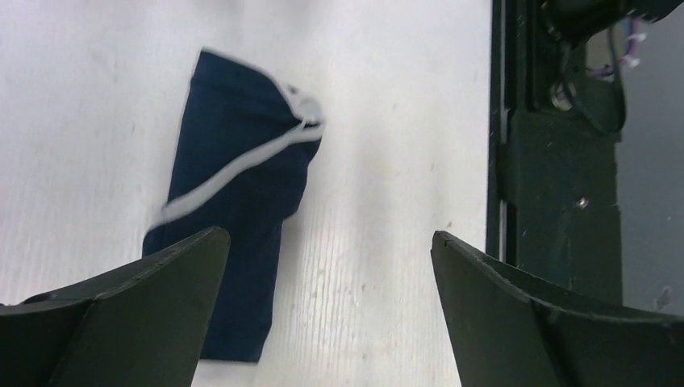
The point at (145, 227) has a depth from the camera of 0.22m.
From the lens, the point at (127, 130) is about 0.22m away.
The point at (620, 269) is at a depth of 0.35m.
Measured from the camera, the point at (35, 119) is 0.20m away.
From the viewpoint of this photo, the point at (277, 358) is 0.24m away.
From where the picture was taken, the point at (414, 243) is about 0.28m away.
Relative to the camera, the point at (94, 214) sits at a depth of 0.21m.
